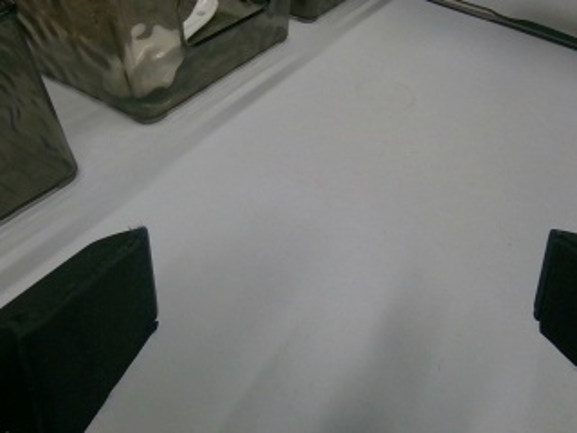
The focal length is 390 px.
* **pixel <267, 246> camera distance:** 7.0 inches.
* **camera-to-pixel <4, 221> distance:** 6.9 inches.
* **depth excess of pixel <303, 100> over pixel <71, 242>:** 3.2 inches.
